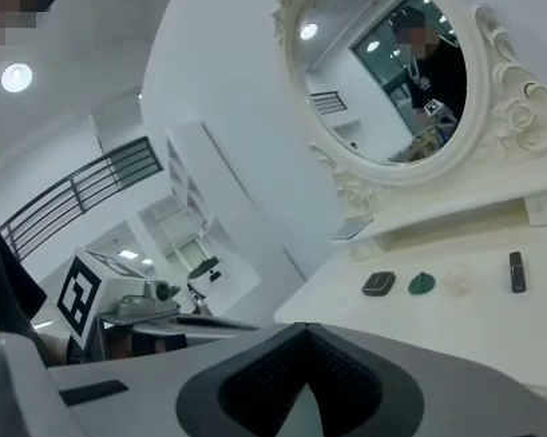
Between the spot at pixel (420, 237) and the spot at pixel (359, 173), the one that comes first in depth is the spot at pixel (420, 237).
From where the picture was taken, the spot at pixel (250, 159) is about 113.2cm away.
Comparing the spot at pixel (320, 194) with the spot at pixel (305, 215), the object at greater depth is the spot at pixel (305, 215).
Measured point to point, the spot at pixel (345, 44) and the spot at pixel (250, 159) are 77.5cm apart.
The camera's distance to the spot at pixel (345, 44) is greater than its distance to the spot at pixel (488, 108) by 20.6cm.
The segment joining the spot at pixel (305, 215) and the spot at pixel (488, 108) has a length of 84.4cm.
